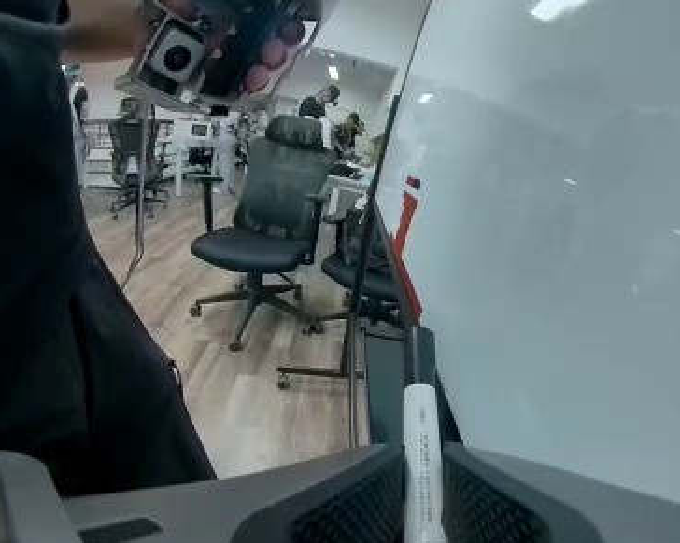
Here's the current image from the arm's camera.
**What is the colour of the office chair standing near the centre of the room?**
The office chair is black.

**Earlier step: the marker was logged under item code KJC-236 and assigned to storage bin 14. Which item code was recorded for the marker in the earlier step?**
Item code KJC-236.

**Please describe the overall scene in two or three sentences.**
The view shows an indoor workspace with office chairs, desks and people in the background, and a large glossy white board on the right. In the foreground, a white and black pen-like object is held between the gripper's jaws. A person in dark clothing stands at the left, close to a device with a camera lens.

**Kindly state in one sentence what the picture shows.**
The picture shows a gripper holding a marker beside a large white board in an office-like room.

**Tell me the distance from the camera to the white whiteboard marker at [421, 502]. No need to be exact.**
Approx. 0.08m

